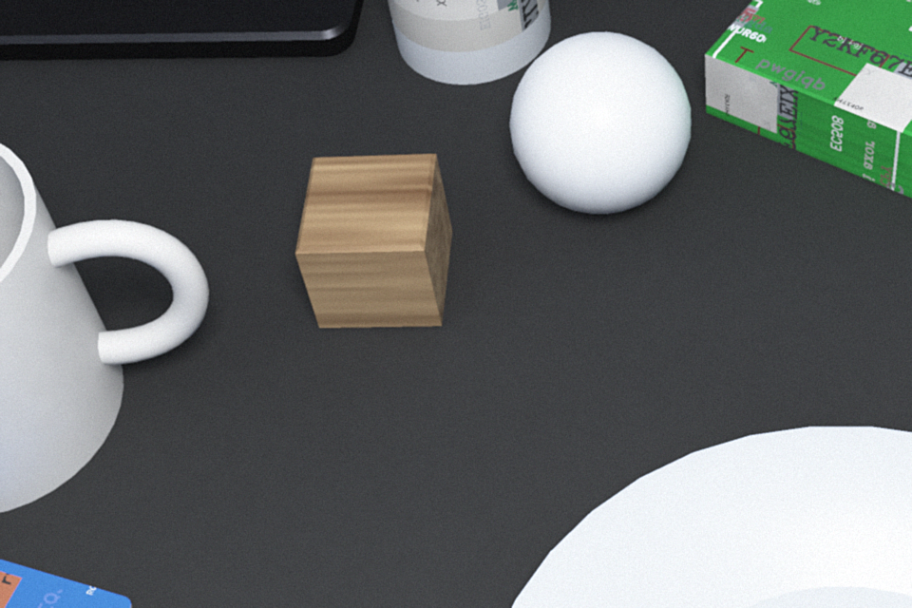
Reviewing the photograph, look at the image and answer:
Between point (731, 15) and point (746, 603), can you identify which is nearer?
point (746, 603)

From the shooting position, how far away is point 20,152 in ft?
1.876

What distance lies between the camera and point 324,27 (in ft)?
1.879

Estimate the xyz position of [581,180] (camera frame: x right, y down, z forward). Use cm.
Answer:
(3.7, -3.6, 48.6)

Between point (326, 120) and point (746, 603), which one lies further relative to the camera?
point (326, 120)

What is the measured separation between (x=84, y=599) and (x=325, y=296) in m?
0.111

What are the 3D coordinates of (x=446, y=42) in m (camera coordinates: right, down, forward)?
(-0.003, -0.087, 0.549)

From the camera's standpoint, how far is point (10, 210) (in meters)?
0.481

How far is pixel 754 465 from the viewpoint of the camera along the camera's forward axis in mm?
436

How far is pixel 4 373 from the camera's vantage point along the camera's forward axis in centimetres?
44.2

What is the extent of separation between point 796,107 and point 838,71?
16 millimetres

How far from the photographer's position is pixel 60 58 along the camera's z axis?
0.596 m

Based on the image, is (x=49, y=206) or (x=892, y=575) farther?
(x=49, y=206)

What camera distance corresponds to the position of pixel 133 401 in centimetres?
49.8

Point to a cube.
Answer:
[375, 241]

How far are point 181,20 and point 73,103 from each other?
0.048m

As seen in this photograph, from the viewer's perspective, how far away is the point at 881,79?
1.642 ft

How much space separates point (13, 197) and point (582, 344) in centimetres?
17.0

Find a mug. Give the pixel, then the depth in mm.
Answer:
[68, 334], 460 mm
